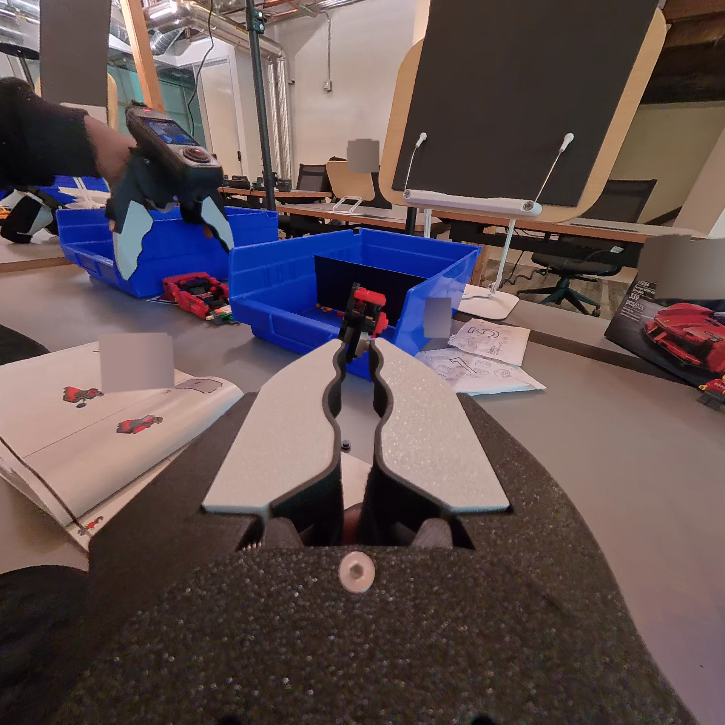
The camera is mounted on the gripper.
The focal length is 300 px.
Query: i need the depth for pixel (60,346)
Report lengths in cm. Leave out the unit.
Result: 32.6
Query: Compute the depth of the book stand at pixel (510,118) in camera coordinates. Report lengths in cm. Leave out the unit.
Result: 42.4
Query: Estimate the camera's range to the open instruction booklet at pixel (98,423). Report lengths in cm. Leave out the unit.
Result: 22.8
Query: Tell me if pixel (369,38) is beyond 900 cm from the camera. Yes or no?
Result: No
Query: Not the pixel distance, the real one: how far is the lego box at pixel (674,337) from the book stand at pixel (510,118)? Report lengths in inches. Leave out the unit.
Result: 14.1
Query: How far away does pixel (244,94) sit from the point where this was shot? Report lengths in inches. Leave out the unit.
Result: 189.5
